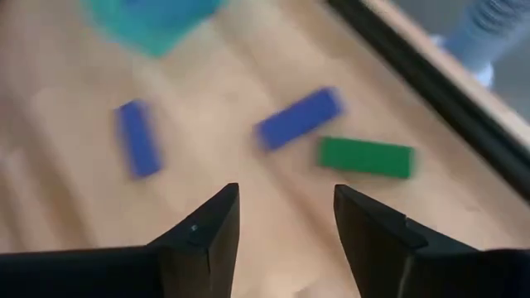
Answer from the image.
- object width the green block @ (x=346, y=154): 2.4 cm
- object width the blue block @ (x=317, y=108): 2.7 cm
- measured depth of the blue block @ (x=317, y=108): 22.9 cm
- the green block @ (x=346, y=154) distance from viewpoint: 21.5 cm
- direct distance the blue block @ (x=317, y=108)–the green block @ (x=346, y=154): 4.6 cm
